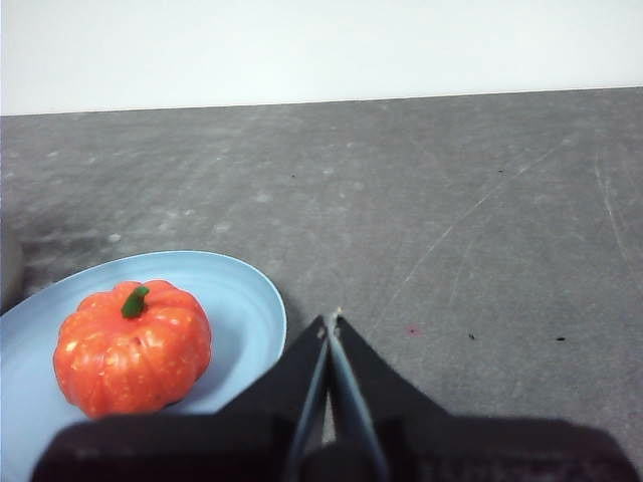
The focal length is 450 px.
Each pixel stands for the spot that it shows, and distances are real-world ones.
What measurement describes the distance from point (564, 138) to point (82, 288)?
52.3 centimetres

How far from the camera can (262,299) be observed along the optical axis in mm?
315

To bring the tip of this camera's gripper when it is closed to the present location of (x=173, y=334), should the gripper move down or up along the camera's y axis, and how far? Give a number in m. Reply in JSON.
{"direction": "down", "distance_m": 0.024}

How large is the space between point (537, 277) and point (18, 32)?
2.907ft

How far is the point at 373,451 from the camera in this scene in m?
0.07

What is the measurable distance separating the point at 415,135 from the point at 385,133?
1.63 inches

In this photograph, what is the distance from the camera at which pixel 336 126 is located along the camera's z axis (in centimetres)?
64.7

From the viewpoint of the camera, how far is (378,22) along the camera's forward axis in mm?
680

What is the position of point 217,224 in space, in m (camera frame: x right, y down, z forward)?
(-0.108, -0.015, 0.437)

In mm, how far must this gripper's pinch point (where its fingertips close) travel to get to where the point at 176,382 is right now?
141

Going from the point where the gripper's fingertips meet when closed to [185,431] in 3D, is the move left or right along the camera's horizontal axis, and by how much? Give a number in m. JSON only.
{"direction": "left", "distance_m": 0.017}

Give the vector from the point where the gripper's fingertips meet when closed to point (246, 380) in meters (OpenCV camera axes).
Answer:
(-0.050, 0.058, 0.138)

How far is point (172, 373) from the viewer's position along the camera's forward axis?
0.23 m

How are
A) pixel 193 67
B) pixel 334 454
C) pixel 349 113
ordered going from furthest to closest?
pixel 193 67 → pixel 349 113 → pixel 334 454

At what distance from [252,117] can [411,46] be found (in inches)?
10.48

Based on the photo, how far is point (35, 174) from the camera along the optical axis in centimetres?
58.3

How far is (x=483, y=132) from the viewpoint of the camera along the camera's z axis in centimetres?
57.4

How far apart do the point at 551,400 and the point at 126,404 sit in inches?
8.71

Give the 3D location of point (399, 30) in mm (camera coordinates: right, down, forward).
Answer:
(105, -314, 683)

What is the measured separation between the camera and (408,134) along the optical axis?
0.59 meters

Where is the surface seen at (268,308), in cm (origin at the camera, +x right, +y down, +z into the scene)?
(-4.1, 4.7, 30.7)

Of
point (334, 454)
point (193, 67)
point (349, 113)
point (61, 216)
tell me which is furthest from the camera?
point (193, 67)

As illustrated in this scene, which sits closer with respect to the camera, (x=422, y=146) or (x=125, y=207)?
(x=125, y=207)

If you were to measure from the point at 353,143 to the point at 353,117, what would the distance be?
10.4 cm

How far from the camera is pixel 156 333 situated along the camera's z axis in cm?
23.5

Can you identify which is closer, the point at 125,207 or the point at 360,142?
the point at 125,207
